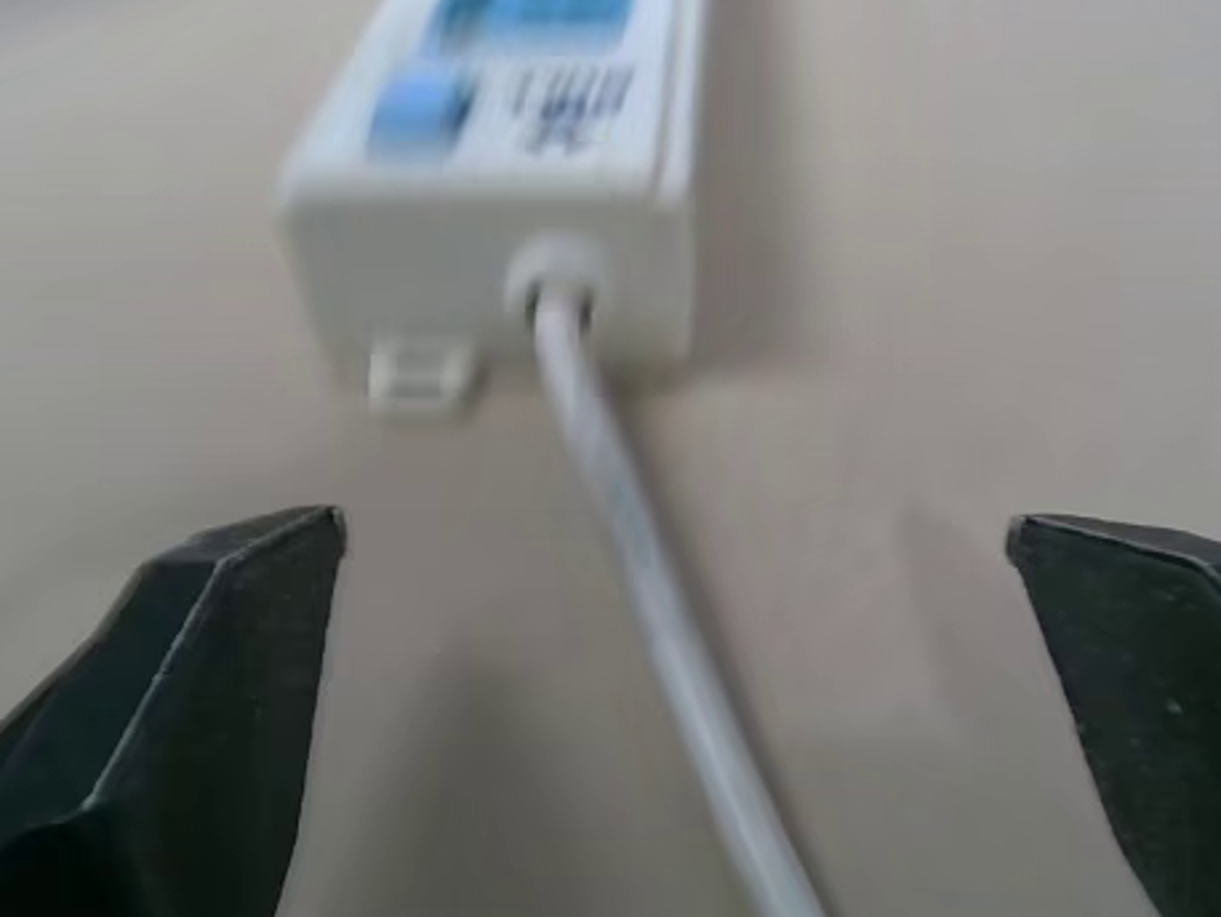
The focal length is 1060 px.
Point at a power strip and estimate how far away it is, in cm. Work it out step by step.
Position in the image: (494, 147)
Edge pixels: (325, 101), (695, 120)
Apparent size = √((695 - 325)² + (120 - 101)²) = 370 px
Actual size ≈ 6.0 cm
Distance from the camera = focal length × actual size / apparent size = 1060 × 6.0 / 370 = 17.2 cm
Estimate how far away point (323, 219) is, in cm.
15.8
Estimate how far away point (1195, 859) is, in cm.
7.5
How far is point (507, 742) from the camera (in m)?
0.130
